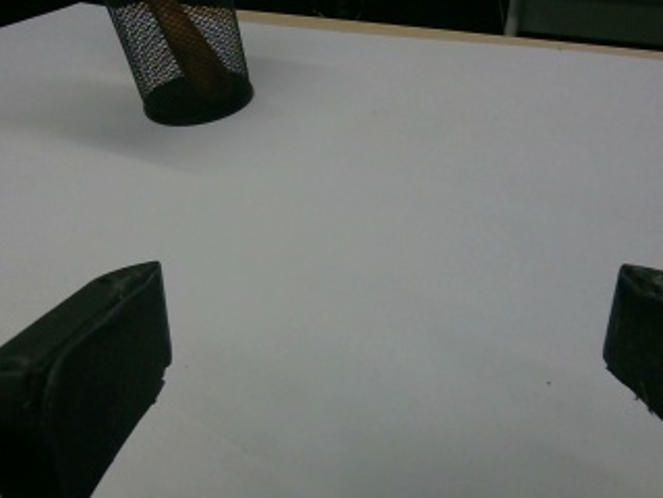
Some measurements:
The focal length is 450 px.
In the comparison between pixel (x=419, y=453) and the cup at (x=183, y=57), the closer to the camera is pixel (x=419, y=453).
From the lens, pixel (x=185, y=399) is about 16.2 centimetres away.
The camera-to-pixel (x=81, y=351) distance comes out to 6.3 centimetres.
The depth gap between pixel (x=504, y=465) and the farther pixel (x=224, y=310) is 5.5 centimetres.
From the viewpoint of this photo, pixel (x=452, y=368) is 16.2 centimetres away.
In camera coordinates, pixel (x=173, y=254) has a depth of 22.0 centimetres.
